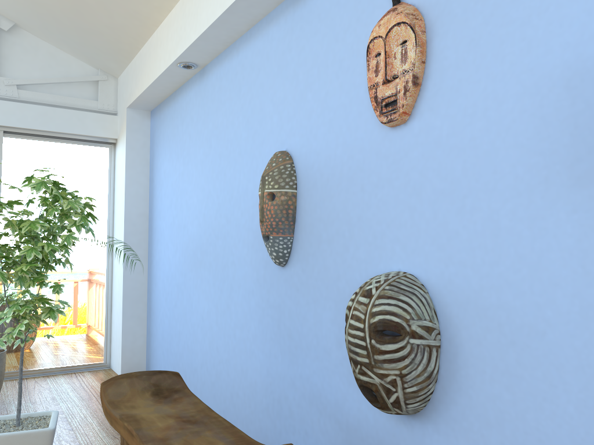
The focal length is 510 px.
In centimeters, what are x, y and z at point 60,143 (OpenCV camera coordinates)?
(-202, -67, 438)

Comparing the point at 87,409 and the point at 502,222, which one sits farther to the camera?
the point at 87,409

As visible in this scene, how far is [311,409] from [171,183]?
224 centimetres

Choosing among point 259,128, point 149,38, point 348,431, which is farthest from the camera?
point 149,38

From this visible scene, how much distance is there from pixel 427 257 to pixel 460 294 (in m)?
0.17

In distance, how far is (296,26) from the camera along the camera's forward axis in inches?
92.2

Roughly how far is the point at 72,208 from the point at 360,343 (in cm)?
165

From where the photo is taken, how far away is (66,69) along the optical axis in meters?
4.41

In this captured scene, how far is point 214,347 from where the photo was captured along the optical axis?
9.96ft

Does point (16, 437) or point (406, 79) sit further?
point (16, 437)

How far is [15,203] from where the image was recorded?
2.28 metres

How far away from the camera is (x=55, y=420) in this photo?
2350 millimetres

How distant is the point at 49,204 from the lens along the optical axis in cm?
236

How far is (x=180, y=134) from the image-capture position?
3.68 metres

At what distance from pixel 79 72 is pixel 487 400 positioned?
14.1ft

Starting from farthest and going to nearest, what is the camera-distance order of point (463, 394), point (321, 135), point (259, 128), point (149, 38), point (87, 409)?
point (149, 38) → point (87, 409) → point (259, 128) → point (321, 135) → point (463, 394)

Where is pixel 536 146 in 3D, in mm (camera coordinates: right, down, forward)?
(607, -192, 1306)

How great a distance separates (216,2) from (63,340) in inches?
123

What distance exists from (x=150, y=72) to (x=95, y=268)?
71.6 inches

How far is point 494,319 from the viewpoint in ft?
4.58

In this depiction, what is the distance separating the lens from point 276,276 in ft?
7.96

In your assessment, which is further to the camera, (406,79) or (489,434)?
(406,79)

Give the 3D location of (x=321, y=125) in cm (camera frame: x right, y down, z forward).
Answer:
(10, -41, 215)
